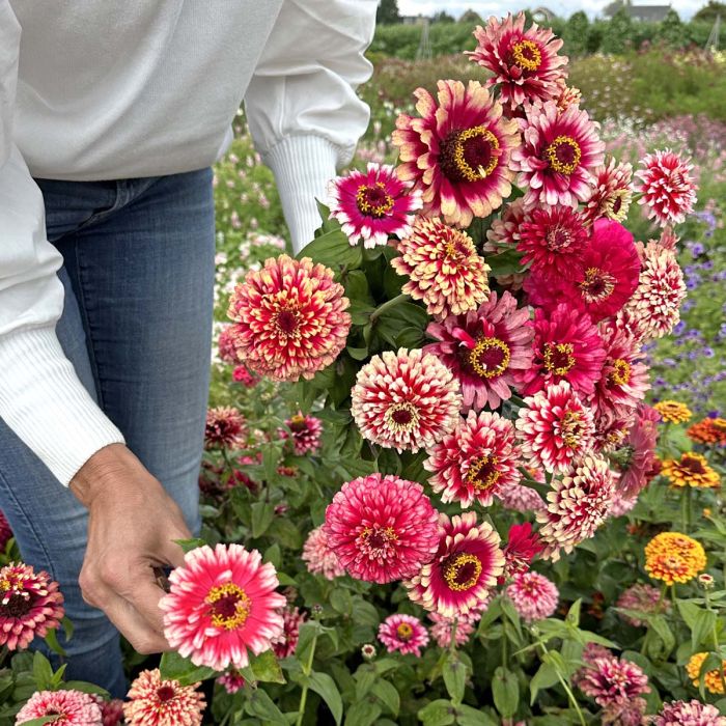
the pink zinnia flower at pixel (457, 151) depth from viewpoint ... 86.4 centimeters
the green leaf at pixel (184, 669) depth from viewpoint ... 89.1 centimeters
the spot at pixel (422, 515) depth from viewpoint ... 88.8 centimeters
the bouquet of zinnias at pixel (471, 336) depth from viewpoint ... 91.6 centimeters
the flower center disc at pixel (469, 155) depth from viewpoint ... 86.2 centimeters
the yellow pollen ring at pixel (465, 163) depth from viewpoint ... 86.2 centimeters
